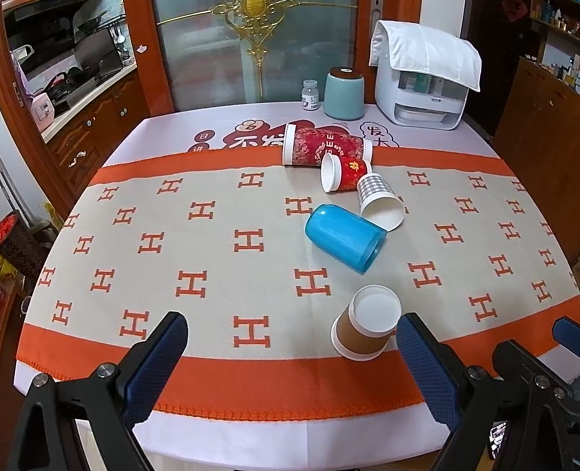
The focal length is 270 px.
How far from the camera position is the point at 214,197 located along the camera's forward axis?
19.42 inches

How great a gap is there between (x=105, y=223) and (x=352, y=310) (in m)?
0.51

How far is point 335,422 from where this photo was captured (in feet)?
0.82

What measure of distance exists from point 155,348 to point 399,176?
553 mm

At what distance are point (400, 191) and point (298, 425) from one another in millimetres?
447

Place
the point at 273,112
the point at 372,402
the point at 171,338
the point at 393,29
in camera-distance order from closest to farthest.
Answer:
the point at 171,338
the point at 372,402
the point at 393,29
the point at 273,112

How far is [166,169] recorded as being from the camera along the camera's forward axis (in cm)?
56.3

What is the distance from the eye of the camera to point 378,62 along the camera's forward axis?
65.9 centimetres

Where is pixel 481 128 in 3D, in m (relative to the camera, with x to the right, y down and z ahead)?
(2.232, -1.274, 2.327)

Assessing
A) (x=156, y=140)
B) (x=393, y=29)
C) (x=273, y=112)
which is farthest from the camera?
(x=273, y=112)

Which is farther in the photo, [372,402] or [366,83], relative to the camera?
[366,83]

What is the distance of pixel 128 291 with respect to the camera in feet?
1.19

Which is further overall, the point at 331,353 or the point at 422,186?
the point at 422,186

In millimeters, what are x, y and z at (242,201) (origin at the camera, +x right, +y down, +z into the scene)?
(-87, -62, 482)

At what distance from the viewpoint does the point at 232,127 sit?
681mm

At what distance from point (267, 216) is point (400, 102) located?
1.639 ft

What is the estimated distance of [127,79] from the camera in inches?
62.36

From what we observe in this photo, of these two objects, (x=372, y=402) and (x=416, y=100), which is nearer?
(x=372, y=402)

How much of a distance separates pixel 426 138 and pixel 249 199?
52.6cm

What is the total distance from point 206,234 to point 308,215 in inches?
6.99

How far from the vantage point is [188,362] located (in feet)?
0.98

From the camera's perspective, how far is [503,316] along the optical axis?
0.32m

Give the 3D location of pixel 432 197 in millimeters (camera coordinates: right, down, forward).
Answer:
(294, -81, 488)
